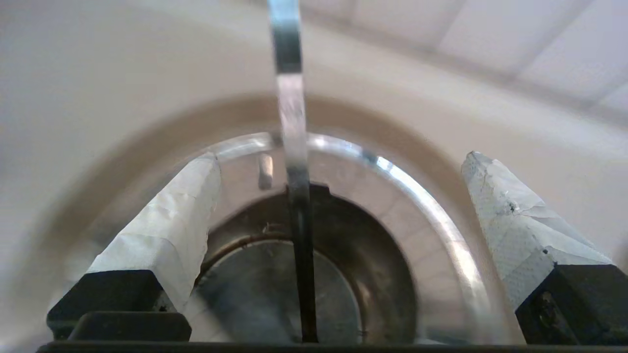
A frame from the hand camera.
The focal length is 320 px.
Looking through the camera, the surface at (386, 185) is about 24cm away.
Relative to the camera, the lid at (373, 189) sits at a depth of 24cm.
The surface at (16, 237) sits 18cm from the camera.
